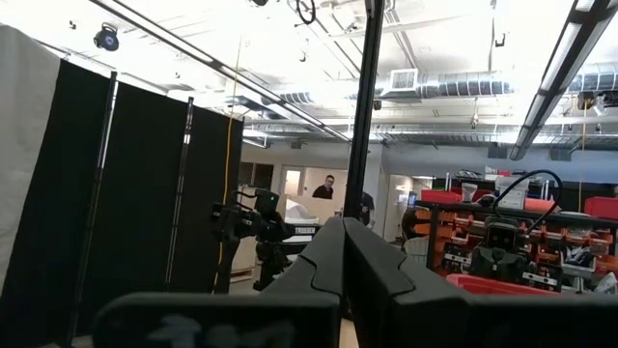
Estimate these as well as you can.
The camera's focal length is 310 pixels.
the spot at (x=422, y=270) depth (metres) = 0.07
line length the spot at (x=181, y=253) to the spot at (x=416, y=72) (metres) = 3.03
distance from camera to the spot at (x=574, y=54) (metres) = 2.06
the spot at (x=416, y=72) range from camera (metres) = 3.52
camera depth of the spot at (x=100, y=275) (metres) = 1.94
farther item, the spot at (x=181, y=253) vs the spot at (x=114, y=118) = spot at (x=181, y=253)
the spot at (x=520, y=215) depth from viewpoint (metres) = 1.96
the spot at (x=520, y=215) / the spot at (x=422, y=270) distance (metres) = 2.31
